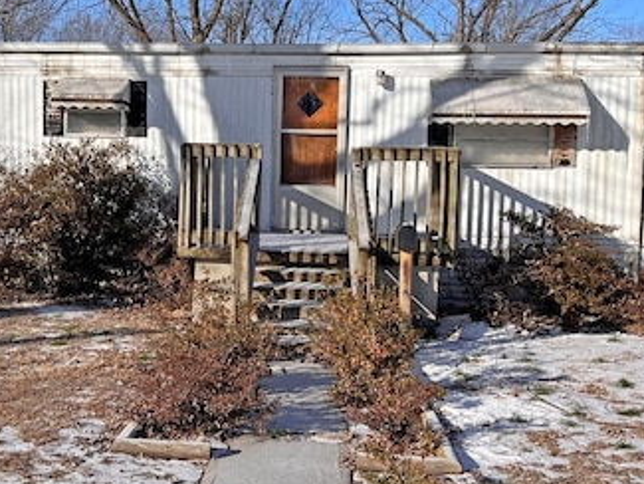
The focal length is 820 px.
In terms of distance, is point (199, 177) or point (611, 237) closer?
point (199, 177)

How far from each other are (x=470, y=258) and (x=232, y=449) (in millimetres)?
5599

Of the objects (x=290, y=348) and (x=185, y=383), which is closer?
(x=185, y=383)

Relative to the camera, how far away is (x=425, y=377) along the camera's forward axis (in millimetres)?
6433

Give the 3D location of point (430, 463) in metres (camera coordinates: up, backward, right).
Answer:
(-1.14, -4.34, 0.55)

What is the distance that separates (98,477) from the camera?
3992mm

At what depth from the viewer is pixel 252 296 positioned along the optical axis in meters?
7.32

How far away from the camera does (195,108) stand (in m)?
9.70

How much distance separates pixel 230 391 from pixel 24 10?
21.2 m

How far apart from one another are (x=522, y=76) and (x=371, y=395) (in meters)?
5.68

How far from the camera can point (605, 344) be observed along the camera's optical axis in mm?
8004

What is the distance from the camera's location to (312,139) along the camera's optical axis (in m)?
9.85

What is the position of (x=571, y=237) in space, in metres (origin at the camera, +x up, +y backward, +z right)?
(0.05, -8.97, 2.56)

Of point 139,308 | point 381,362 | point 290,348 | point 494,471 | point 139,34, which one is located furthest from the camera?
point 139,34

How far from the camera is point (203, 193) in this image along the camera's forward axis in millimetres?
7921

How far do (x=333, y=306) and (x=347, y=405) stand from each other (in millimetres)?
885

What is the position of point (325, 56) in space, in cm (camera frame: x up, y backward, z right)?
(215, -961, 3)

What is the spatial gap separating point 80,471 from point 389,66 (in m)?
6.78

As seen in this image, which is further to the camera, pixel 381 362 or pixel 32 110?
pixel 32 110

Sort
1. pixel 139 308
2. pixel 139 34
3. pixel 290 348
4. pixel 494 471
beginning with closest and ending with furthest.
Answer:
pixel 494 471, pixel 290 348, pixel 139 308, pixel 139 34

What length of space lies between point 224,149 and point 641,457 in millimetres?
4678

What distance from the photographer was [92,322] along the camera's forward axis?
822 centimetres

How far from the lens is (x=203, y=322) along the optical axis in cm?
539
